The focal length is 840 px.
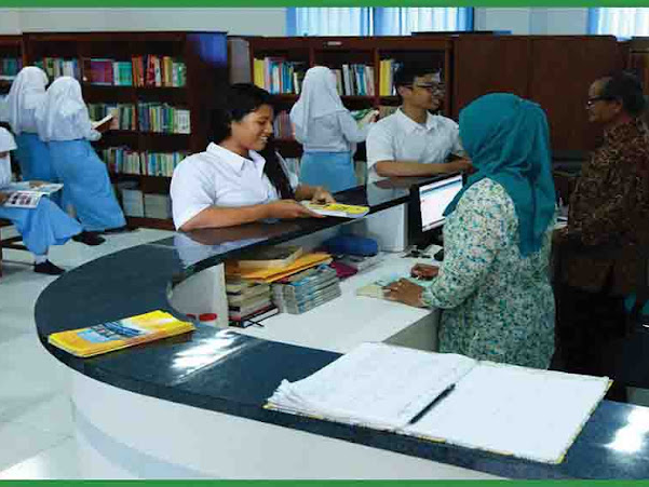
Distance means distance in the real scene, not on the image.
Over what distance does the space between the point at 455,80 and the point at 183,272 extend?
142 inches

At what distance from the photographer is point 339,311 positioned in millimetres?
2910

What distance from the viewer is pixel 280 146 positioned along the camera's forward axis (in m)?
7.94

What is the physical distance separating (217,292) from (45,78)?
6.23m

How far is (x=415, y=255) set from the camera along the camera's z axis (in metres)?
3.61

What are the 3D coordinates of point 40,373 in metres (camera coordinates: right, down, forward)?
(-1.56, 0.71, 4.60)

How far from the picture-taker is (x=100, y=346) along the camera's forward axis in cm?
190

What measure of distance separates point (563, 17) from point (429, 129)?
4503 mm

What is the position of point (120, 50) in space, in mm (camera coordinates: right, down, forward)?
(-2111, -2000, 8687)

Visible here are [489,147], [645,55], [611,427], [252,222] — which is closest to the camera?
[611,427]

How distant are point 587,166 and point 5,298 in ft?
13.9

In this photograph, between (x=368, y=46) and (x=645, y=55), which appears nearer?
(x=645, y=55)

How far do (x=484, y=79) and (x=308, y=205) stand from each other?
2.68m

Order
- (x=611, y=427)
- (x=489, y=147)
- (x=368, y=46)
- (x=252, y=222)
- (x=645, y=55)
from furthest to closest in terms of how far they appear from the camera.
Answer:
(x=368, y=46) → (x=645, y=55) → (x=252, y=222) → (x=489, y=147) → (x=611, y=427)

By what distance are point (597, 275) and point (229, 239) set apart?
6.45 feet

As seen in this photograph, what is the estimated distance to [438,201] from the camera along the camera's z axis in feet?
12.4

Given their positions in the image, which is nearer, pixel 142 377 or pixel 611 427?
pixel 611 427

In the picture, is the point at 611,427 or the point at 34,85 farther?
the point at 34,85

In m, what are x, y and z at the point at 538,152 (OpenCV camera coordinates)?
(0.63, -0.27, 2.47)

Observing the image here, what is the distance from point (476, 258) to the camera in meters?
2.37

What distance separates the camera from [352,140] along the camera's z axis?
6601 millimetres

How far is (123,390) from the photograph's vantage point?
1802 millimetres

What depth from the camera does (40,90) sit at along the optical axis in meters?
8.06
